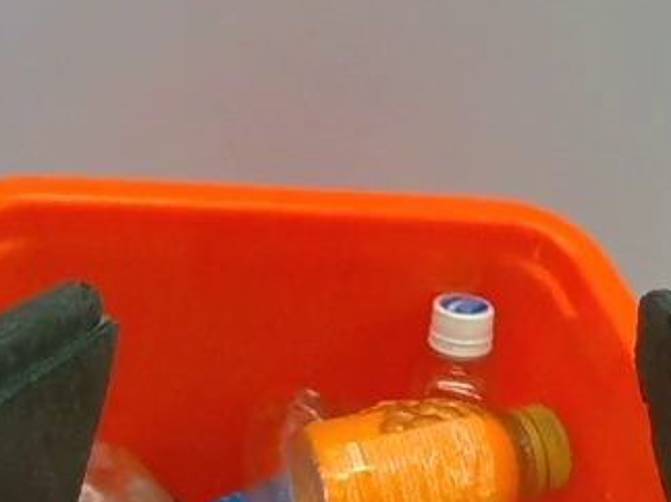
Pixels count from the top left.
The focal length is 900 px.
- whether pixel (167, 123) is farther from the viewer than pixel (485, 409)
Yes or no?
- yes
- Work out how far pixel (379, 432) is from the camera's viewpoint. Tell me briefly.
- Depth: 37.8 cm.
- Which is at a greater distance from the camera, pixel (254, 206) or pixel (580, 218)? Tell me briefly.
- I think pixel (580, 218).
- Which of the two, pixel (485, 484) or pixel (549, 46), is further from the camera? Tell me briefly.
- That would be pixel (549, 46).
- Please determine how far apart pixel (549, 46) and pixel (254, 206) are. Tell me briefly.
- It comes to 22.4 cm.
